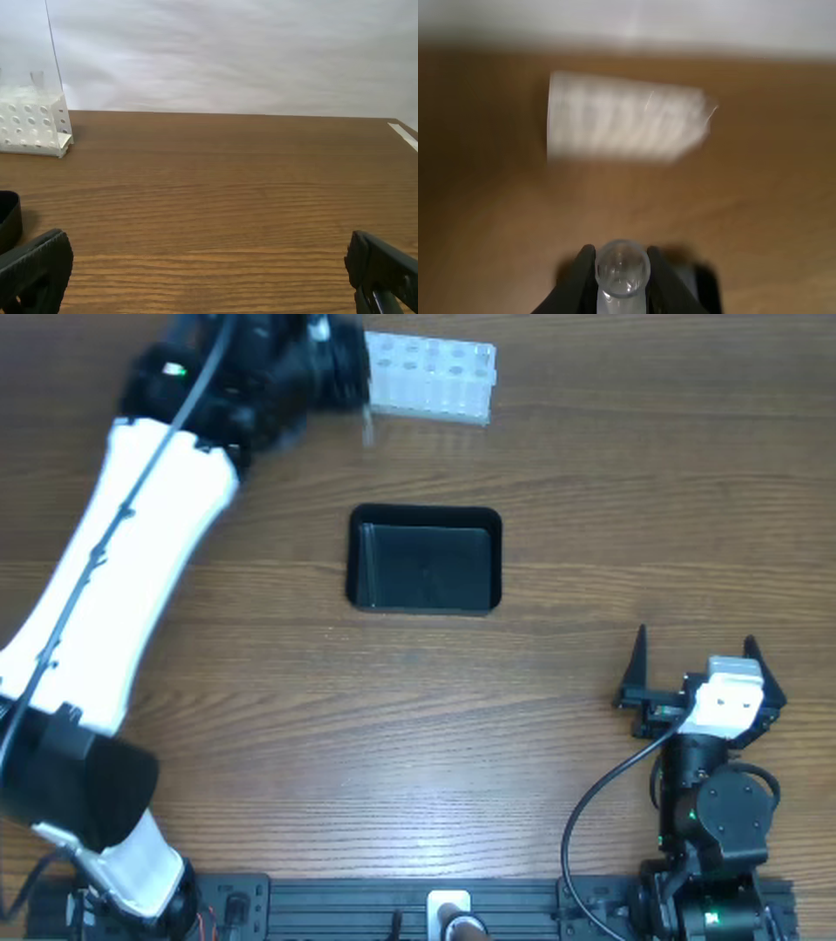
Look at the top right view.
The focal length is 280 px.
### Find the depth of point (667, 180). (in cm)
Close to 39.1 cm.

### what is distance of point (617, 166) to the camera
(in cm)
I'd say 37.6 cm.

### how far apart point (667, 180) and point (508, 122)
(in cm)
They're about 22.3 cm apart.

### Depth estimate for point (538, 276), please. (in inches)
Approximately 12.4 in.

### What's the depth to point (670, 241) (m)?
That's 0.367 m.

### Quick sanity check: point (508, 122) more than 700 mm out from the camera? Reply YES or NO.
NO.

